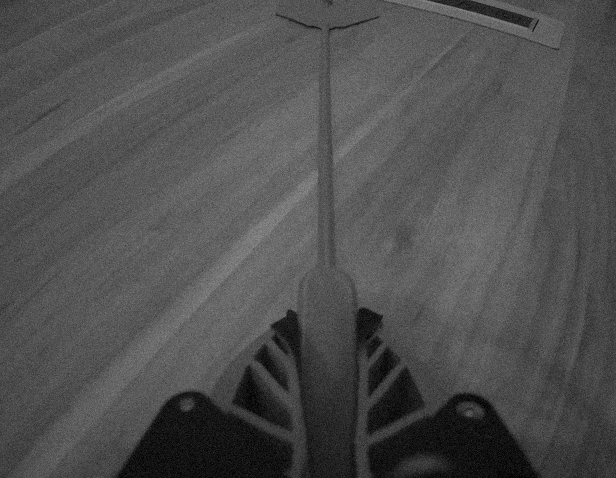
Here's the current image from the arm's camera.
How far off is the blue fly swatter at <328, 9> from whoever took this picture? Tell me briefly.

Approximately 323 millimeters.

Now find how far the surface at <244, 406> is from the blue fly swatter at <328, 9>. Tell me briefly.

Close to 361 millimeters.

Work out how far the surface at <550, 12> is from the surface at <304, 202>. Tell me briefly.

Looks like 463 millimeters.

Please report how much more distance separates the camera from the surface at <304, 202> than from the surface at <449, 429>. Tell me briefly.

About 96 millimeters further away.

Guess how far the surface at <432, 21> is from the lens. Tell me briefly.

315 millimeters.

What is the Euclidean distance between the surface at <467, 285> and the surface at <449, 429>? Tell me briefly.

Around 76 millimeters.

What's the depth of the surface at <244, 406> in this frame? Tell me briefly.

I'd say 85 millimeters.

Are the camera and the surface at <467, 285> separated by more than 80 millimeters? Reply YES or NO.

YES

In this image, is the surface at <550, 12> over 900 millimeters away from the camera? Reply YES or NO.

NO

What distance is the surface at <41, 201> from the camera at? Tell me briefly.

The surface at <41, 201> sits about 169 millimeters away.

